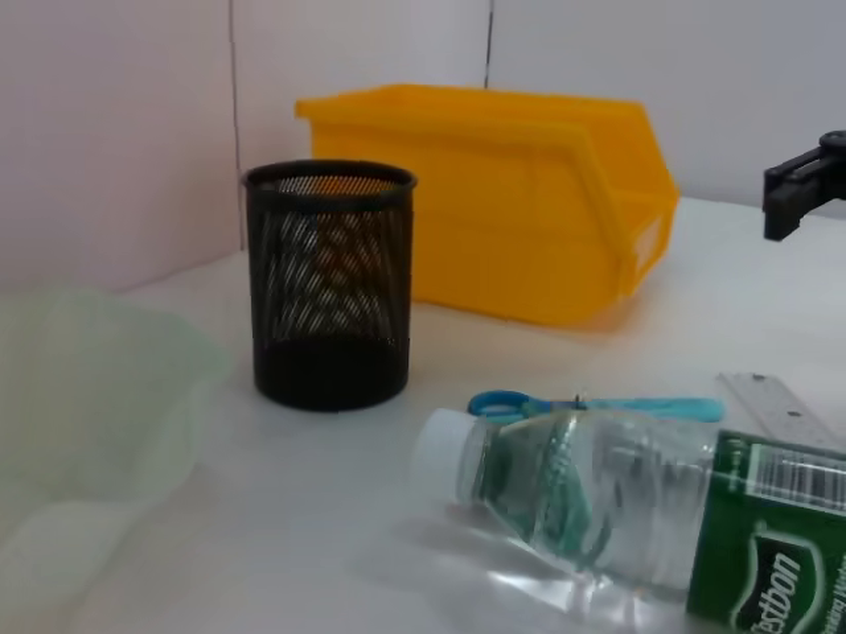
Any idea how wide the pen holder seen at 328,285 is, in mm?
76
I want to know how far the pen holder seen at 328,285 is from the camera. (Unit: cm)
36.1
